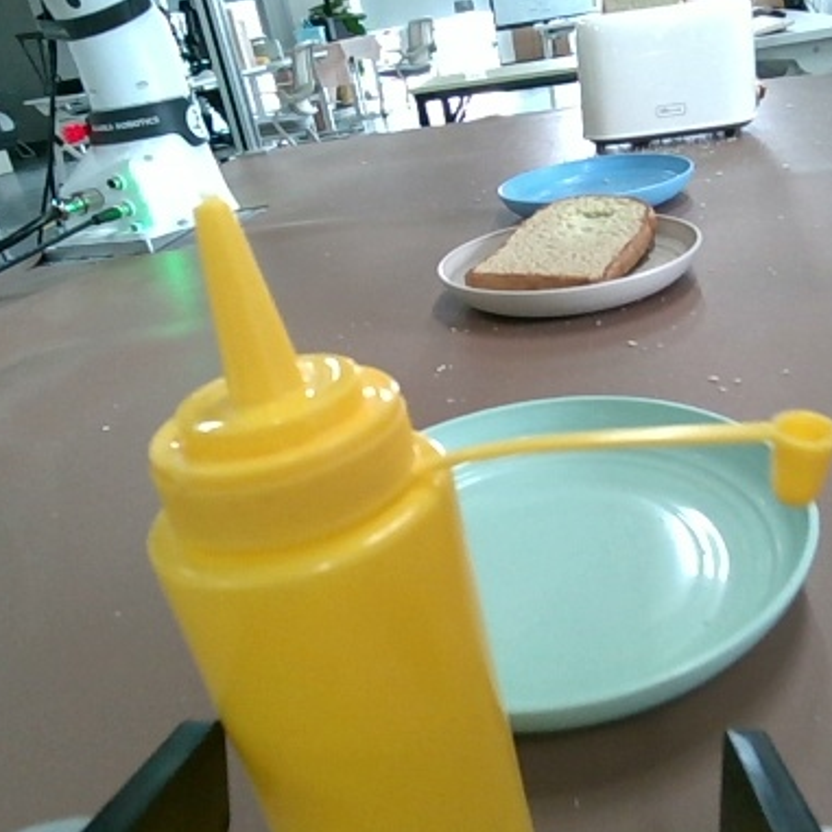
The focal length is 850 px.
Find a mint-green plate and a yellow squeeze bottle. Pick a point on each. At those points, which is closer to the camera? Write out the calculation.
Mint-green plate: at (632, 566), depth ~ 31.7 cm
Yellow squeeze bottle: at (306, 542), depth ~ 11.1 cm
Comparison: 11.1 < 31.7
Closer to the camera: yellow squeeze bottle
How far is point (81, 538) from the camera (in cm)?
40.4
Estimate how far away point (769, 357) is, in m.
0.481
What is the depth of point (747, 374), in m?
0.465
